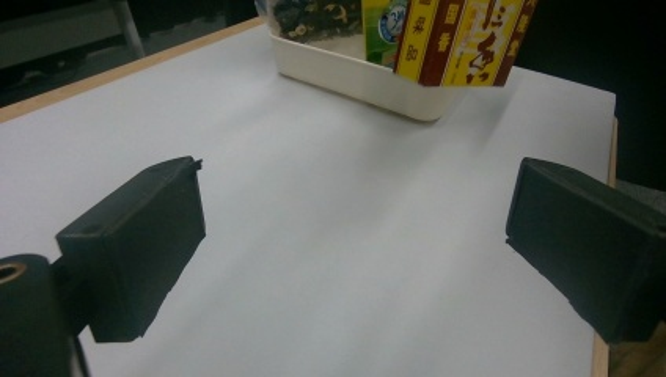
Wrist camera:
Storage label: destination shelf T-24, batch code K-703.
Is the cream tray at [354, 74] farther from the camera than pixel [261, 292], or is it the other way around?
The cream tray at [354, 74] is the more distant one.
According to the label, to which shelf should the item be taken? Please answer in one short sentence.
The item should be taken to shelf T-24.
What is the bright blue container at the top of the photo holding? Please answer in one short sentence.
The container is cream rather than bright blue, and it is holding packaged items.
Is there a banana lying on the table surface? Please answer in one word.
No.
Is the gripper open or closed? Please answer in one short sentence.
The gripper is open.
